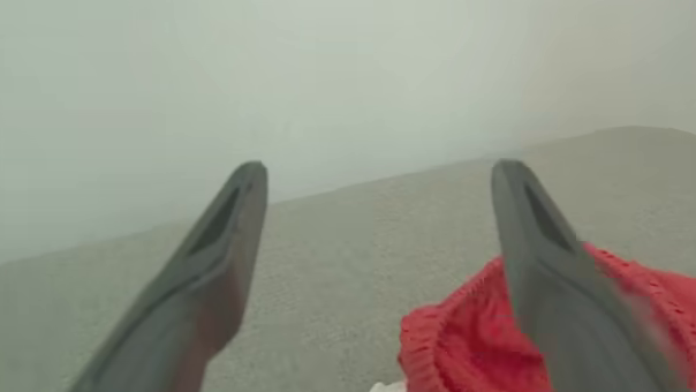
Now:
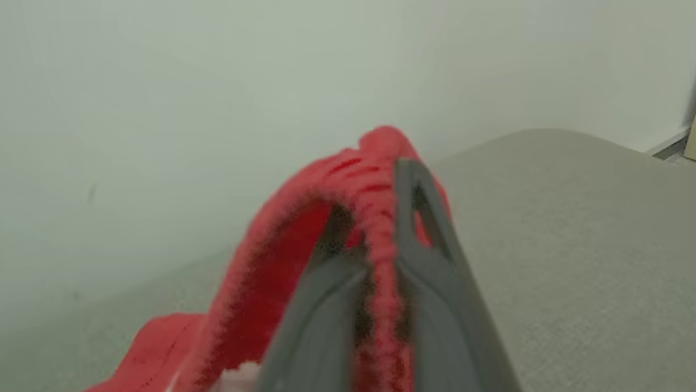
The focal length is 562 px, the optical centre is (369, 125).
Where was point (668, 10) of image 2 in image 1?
out of view
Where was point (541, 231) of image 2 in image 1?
[637, 197]
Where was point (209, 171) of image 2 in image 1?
[345, 127]
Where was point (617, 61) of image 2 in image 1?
out of view
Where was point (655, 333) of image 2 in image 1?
out of view
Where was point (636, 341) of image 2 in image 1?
out of view
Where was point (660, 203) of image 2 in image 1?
out of view
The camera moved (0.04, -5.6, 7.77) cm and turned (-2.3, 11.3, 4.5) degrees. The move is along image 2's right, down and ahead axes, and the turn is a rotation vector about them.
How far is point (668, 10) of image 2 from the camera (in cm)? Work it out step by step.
Match in image 1: out of view, so can't triangulate
Estimated depth ≈ 97.6 cm
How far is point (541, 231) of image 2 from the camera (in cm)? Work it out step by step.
Match in image 1: (637, 197)
Lens distortion: small
With the camera's turn undone = (637, 197) rotated by (2.3, -11.3, -4.5) degrees = (514, 154)
Shift in y = 154 - 231 = -77 px
Pixels from centre = 154 - 125 = 29 px
Depth = (focal length * move down - pixels from centre * move ahead) / shift = (562 * (-5.6) - 29 * 7.77) / (-77) = (-3147.2 - 225.33) / (-77) = -3372.53 / (-77) = 43.8 cm
